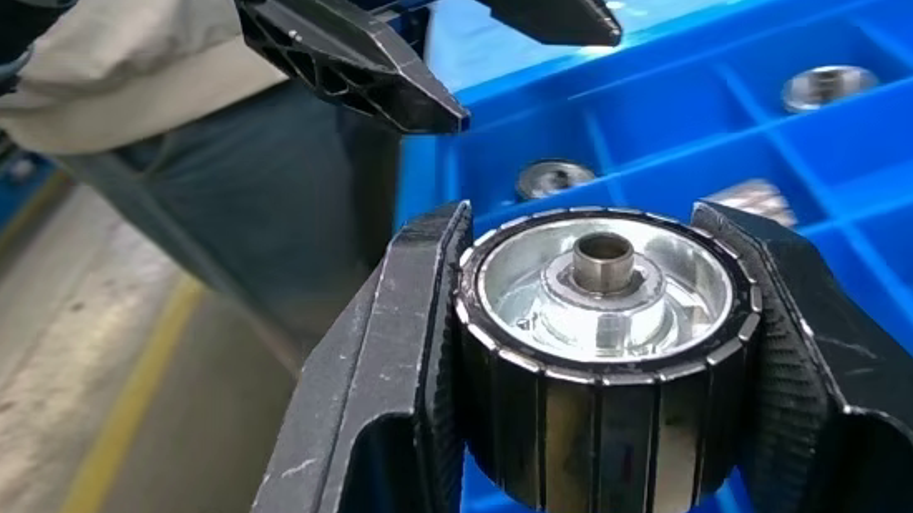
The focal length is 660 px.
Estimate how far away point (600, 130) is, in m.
0.265
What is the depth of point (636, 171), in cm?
22.4
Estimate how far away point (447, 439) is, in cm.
6.7
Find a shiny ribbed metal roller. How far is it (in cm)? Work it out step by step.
Location: (608, 321)
Endpoints: (462, 345), (746, 388)
Span in pixels = sqrt((746 - 462)**2 + (388 - 345)**2) = 287 px
Real span ~ 3.1 cm
Distance = focal length * real span / span in pixels = 660 * 3.1 / 287 = 7.1 cm
